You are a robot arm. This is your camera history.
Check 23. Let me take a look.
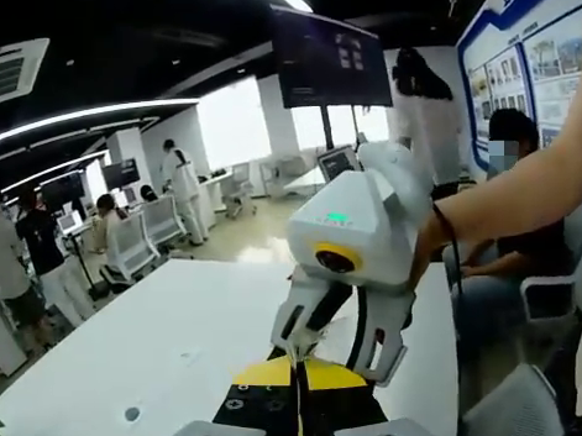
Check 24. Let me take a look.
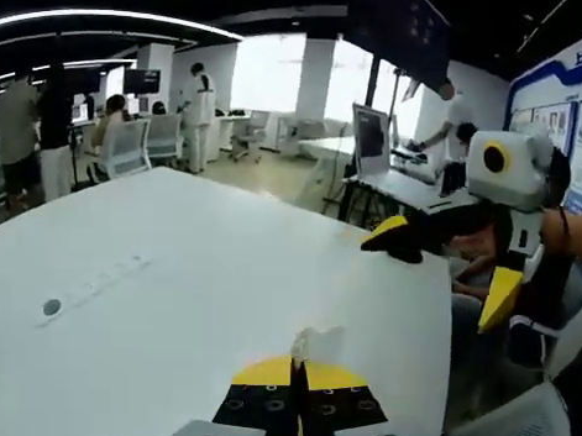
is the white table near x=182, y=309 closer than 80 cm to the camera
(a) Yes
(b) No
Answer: (a) Yes
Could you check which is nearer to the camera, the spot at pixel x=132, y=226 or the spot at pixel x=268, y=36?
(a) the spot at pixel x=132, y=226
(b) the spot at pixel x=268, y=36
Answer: (a) the spot at pixel x=132, y=226
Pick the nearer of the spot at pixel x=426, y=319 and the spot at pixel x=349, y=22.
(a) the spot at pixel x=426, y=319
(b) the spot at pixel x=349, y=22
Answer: (a) the spot at pixel x=426, y=319
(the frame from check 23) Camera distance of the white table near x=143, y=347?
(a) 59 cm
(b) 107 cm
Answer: (a) 59 cm
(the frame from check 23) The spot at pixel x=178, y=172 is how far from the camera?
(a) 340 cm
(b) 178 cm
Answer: (a) 340 cm
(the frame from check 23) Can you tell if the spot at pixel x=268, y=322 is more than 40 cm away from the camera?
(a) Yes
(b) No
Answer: (a) Yes
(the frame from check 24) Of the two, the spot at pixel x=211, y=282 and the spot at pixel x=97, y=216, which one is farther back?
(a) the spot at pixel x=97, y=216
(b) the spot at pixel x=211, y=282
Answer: (a) the spot at pixel x=97, y=216
